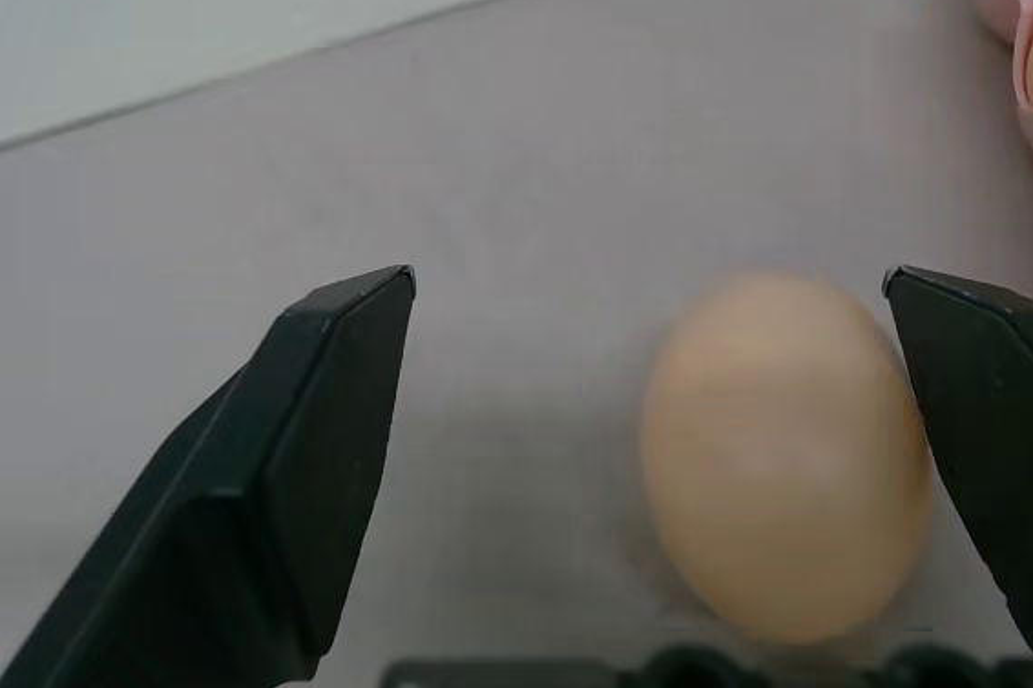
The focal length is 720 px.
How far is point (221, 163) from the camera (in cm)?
15.1
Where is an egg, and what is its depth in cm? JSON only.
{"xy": [783, 455], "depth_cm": 8.3}
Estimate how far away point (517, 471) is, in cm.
10.9
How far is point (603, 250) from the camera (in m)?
0.138
